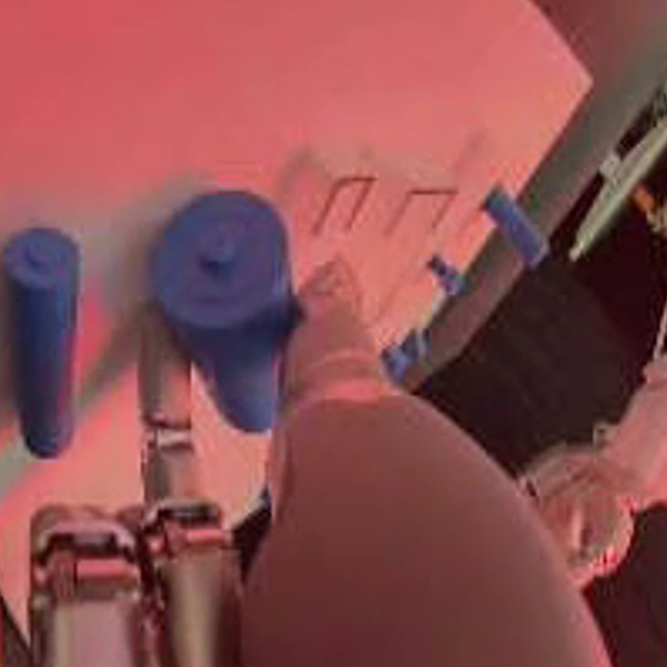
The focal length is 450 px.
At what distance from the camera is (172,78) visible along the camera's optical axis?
0.283 feet

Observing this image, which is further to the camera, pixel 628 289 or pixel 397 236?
pixel 628 289

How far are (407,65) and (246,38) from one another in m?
0.067

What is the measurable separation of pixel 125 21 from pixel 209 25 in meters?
0.019

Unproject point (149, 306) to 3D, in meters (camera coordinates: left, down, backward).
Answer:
(0.051, -0.007, -0.120)

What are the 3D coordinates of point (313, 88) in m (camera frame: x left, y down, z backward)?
(0.004, -0.054, -0.120)

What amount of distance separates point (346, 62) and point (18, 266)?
0.095 metres

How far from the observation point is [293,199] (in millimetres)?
142

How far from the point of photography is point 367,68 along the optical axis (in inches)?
5.15

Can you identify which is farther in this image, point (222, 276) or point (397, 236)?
point (397, 236)

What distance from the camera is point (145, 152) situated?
0.092 m

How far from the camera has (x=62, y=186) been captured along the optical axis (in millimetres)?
79

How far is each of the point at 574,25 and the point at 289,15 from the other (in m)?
0.204

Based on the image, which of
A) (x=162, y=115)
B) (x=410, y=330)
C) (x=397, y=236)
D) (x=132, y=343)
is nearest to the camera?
(x=162, y=115)

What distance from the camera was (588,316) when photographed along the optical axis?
1.867 meters

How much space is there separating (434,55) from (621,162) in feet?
5.571

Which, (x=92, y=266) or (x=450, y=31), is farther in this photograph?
(x=450, y=31)

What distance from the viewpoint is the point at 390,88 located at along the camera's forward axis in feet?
0.474

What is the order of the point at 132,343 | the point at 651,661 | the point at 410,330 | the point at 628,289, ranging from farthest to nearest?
1. the point at 628,289
2. the point at 651,661
3. the point at 410,330
4. the point at 132,343

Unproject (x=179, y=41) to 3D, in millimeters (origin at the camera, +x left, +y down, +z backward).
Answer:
(28, -48, -82)

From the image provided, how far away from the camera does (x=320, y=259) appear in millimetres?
155

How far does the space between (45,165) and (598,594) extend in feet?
5.384

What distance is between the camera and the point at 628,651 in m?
1.211
